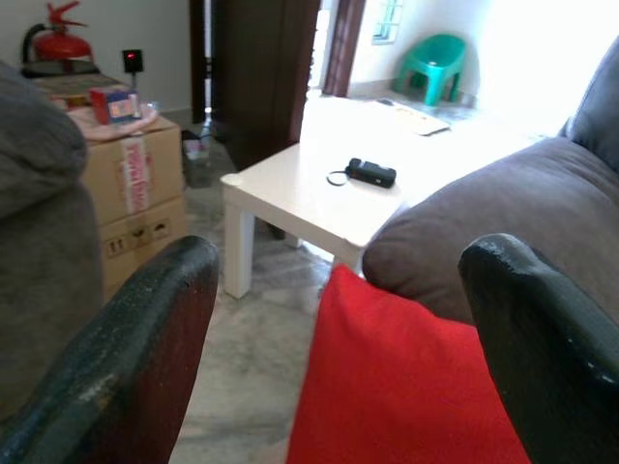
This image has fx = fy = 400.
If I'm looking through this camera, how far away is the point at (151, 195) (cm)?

about 88.0 cm

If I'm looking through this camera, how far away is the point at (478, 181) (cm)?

about 50.8 cm

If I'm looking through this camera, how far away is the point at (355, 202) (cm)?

about 84.4 cm

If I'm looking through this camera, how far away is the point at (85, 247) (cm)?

about 59.1 cm

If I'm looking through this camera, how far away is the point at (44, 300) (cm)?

about 58.0 cm

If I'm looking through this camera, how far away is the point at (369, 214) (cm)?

about 81.8 cm

